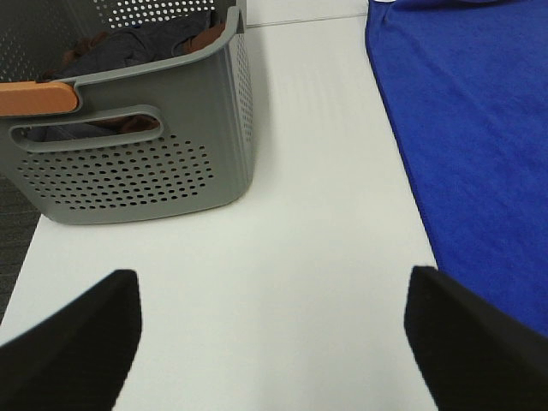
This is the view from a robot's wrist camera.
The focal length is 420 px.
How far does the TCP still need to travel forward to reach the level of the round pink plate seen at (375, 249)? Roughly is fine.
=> Can't see any round pink plate.
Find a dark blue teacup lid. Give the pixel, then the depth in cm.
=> Not in frame.
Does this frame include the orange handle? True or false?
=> True.
